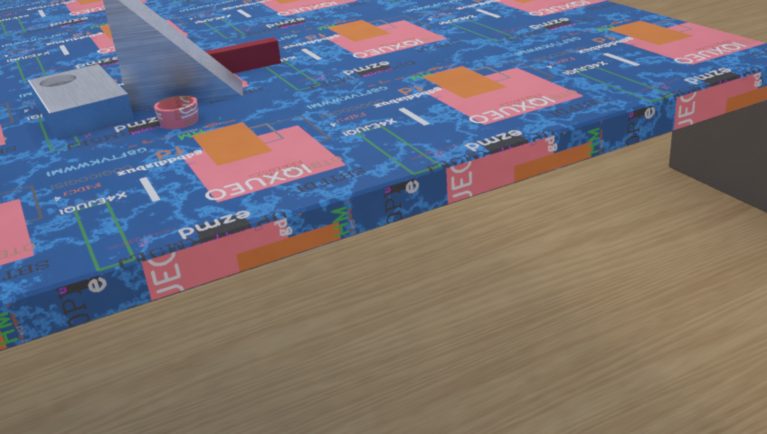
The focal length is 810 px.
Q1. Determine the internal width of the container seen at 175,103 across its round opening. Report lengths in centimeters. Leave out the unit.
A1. 2.8

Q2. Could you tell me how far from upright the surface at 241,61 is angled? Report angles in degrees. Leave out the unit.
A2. 0

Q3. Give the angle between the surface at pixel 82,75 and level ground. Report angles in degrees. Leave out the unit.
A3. 0

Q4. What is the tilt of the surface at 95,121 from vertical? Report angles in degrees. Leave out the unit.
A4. 0

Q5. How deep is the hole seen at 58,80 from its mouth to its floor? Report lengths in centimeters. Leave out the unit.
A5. 0.6

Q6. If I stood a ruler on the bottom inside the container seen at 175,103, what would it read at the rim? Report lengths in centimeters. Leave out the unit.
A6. 1.2

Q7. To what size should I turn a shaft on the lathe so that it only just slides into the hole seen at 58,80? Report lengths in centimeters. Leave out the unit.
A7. 3.0

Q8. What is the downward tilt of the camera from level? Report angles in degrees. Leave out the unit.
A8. 29

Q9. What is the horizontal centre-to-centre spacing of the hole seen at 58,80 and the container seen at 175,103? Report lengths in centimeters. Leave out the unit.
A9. 12.6

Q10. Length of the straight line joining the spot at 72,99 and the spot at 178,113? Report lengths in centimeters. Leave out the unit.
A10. 9.0

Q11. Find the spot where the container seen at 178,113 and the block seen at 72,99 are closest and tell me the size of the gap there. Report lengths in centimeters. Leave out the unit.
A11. 2.4

